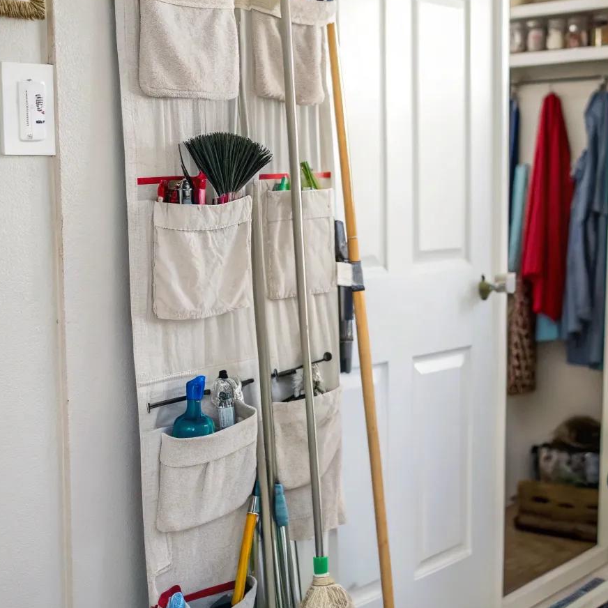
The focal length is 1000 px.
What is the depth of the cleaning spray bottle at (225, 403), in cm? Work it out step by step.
Opposite edges: (222, 369), (231, 426)
Physical size ~ 10.7 cm
Size in the image = sqrt((231 - 222)**2 + (426 - 369)**2) = 58 px
Distance from the camera = focal length * physical size / size in the image = 1000 * 10.7 / 58 = 184.5 cm
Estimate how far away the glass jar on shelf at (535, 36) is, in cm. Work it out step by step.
Opposite edges: (535, 20), (535, 52)
Physical size ~ 11.6 cm
Size in the image = 52 - 20 = 32 px
Distance from the camera = focal length * physical size / size in the image = 1000 * 11.6 / 32 = 362.5 cm
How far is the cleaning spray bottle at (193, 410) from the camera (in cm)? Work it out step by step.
Opposite edges: (195, 377), (195, 437)
Physical size ~ 10.9 cm
Size in the image = 437 - 377 = 60 px
Distance from the camera = focal length * physical size / size in the image = 1000 * 10.9 / 60 = 181.7 cm
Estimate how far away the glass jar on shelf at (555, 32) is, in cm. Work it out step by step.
Opposite edges: (555, 18), (555, 50)
Physical size ~ 11.3 cm
Size in the image = 50 - 18 = 32 px
Distance from the camera = focal length * physical size / size in the image = 1000 * 11.3 / 32 = 353.1 cm
